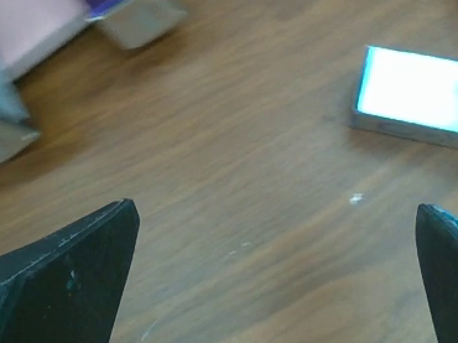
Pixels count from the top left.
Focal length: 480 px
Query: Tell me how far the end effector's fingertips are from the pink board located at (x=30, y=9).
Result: About 252 millimeters from the pink board located at (x=30, y=9).
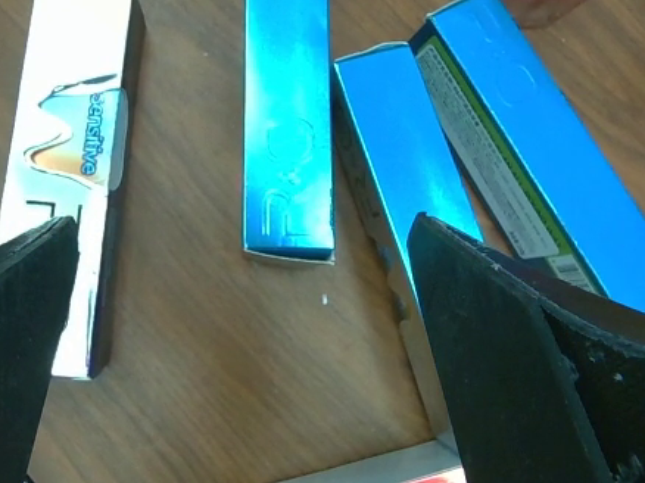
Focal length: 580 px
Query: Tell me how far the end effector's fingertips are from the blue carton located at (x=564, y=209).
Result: About 190 millimeters from the blue carton located at (x=564, y=209).
